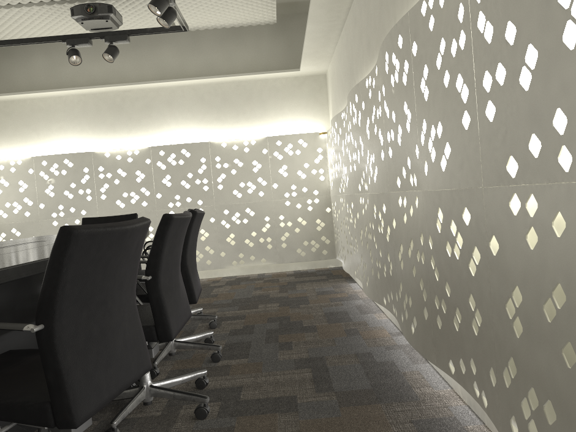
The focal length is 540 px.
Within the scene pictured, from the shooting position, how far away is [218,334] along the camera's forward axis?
3.21 m

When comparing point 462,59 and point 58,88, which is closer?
point 462,59

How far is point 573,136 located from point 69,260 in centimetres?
104

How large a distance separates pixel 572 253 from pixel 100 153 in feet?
17.0

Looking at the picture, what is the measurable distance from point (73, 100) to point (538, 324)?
545 cm

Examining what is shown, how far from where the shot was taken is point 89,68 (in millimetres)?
5624

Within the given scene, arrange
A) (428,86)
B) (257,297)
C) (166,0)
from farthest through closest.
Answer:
1. (257,297)
2. (166,0)
3. (428,86)

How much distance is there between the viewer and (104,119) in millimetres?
5641

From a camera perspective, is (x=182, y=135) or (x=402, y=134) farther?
(x=182, y=135)

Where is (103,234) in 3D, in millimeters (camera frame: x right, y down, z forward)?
(-429, 44, 1266)

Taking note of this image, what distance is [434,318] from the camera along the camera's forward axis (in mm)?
1982

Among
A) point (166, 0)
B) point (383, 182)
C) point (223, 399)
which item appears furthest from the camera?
point (166, 0)

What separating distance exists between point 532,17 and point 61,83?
545 cm

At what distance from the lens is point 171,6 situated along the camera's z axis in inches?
133

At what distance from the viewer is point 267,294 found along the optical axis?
4.43m

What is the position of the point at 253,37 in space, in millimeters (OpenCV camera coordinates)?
(-359, -1850, 5634)

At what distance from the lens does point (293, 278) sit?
5181 mm

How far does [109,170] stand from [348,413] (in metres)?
4.30

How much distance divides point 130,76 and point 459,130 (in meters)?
4.78

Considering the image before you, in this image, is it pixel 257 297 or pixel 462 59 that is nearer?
pixel 462 59

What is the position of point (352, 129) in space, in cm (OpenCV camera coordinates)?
(42, -57, 361)

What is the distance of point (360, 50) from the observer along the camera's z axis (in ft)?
11.3

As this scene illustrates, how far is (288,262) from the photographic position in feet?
18.2
